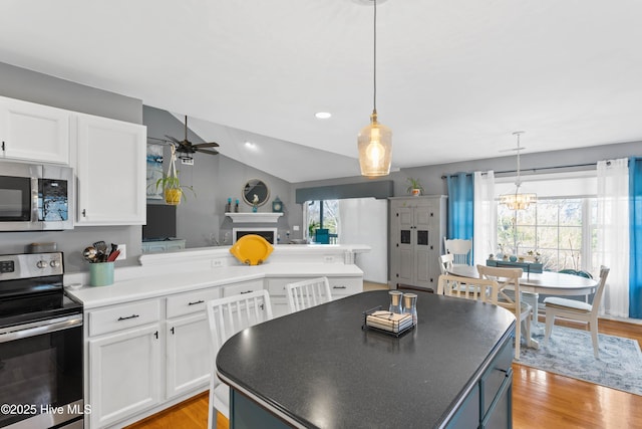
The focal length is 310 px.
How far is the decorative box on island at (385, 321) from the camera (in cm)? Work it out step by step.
Edge pixels: (364, 319), (414, 327)
True size ≈ 23.2 cm
Apparent size = sqrt((414 - 364)^2 + (327 - 319)^2) = 51 px
Depth = focal length * true size / apparent size = 310 * 23.2 / 51 = 141.0 cm
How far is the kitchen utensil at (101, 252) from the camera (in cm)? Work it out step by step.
Edge pixels: (99, 240), (103, 261)
True size ≈ 15.9 cm
Apparent size = sqrt((103 - 99)^2 + (261 - 240)^2) = 21 px
Depth = focal length * true size / apparent size = 310 * 15.9 / 21 = 234.7 cm
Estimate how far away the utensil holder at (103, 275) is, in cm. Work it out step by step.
Edge pixels: (89, 274), (114, 274)
True size ≈ 18.2 cm
Apparent size = 114 - 89 = 25 px
Depth = focal length * true size / apparent size = 310 * 18.2 / 25 = 225.7 cm
